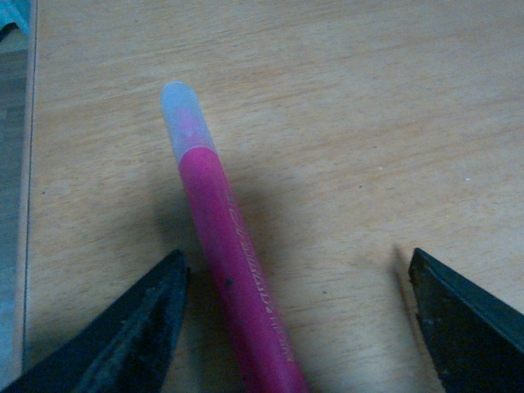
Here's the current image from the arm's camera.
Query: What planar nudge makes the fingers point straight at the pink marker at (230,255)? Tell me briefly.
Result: That's 2.0 centimetres to the left and 0.3 centimetres up.
